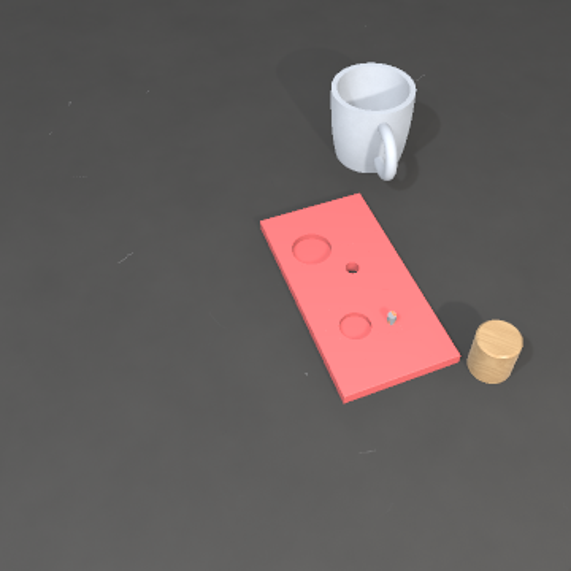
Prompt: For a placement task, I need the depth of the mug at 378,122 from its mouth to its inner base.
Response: 6.4 centimetres

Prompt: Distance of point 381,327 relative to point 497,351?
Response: 8.6 centimetres

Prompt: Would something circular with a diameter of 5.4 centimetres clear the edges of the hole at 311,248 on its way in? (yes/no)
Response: no

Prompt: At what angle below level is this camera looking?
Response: 52 degrees

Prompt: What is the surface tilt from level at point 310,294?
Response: 0 degrees

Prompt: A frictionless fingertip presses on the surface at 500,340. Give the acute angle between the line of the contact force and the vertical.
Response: 0 degrees

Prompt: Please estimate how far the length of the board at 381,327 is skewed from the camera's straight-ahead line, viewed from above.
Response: 18 degrees

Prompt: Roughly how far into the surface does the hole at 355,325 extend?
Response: 0.5 centimetres

